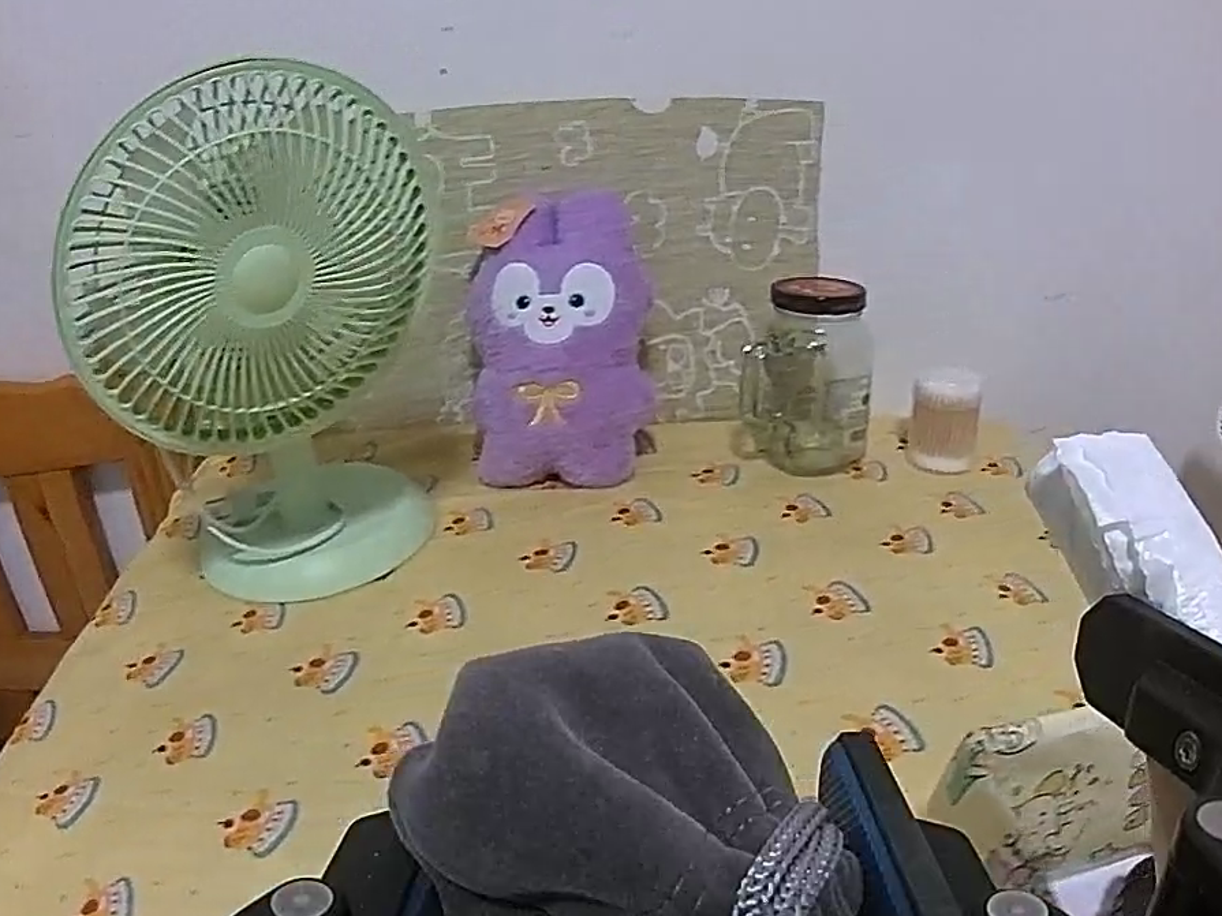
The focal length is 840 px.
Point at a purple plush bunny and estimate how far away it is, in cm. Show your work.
Pixel: (561, 358)
Endpoints: (477, 345), (641, 336)
Size in pixels = sqrt((641 - 477)**2 + (345 - 336)**2) = 164 px
True size ~ 12.1 cm
Distance = focal length * true size / size in pixels = 840 * 12.1 / 164 = 62.0 cm
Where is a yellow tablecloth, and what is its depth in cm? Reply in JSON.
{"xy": [587, 583], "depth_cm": 50.8}
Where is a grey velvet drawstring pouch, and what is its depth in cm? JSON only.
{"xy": [609, 827], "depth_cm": 8.1}
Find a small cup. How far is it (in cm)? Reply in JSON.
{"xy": [945, 421], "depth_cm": 61.8}
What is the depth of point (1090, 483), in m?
0.121
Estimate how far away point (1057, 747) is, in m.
0.244
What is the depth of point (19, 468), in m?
0.644
